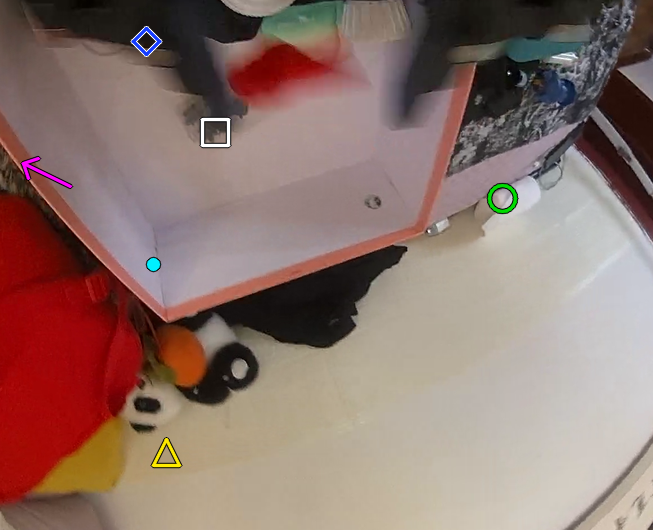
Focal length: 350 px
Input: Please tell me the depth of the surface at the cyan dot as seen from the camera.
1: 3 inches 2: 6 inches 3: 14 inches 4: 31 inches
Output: 3
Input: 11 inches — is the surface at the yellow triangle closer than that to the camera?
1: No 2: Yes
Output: 1
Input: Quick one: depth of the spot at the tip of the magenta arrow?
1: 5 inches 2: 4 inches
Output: 1
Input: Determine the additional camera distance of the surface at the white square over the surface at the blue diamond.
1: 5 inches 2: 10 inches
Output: 2
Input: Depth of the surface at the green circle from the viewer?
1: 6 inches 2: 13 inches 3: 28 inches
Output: 3
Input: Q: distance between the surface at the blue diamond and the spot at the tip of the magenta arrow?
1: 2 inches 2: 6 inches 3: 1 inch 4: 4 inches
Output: 2
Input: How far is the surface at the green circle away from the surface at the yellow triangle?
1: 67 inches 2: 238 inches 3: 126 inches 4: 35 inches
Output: 4
